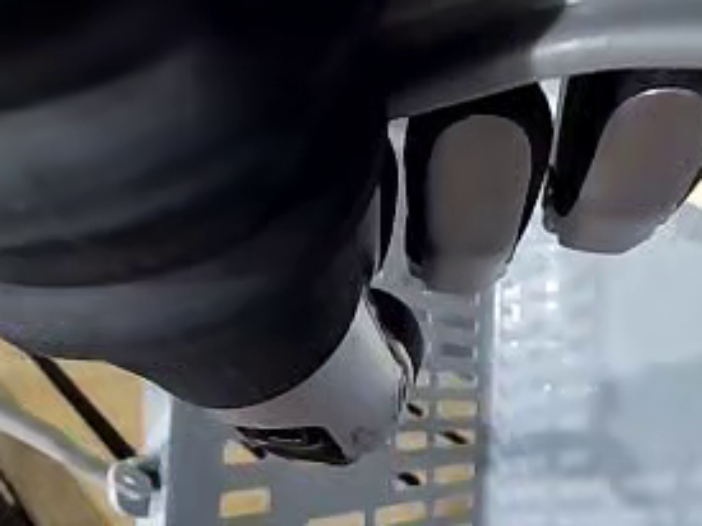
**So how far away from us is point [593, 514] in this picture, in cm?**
About 33.5 centimeters

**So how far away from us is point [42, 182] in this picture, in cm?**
About 6.0 centimeters

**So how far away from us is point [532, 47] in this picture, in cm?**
About 8.3 centimeters

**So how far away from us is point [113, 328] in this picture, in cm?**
About 7.2 centimeters

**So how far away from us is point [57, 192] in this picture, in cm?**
About 6.0 centimeters

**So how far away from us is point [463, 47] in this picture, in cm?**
About 8.1 centimeters

